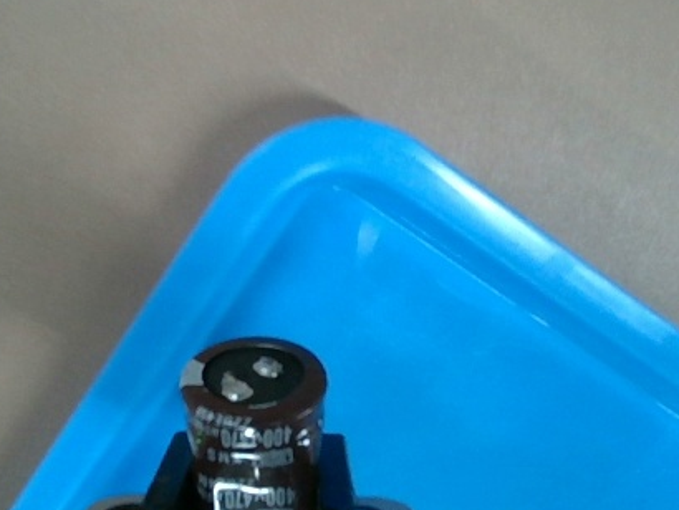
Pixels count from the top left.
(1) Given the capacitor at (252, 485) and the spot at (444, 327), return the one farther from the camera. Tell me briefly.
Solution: Farther: the spot at (444, 327)
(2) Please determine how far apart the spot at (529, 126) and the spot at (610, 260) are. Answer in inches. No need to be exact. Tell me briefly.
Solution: About 2 in.
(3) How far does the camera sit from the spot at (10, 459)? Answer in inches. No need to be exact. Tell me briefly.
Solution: The depth is 9 in.
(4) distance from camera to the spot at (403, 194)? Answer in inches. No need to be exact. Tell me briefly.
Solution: Somewhere near 7 in.
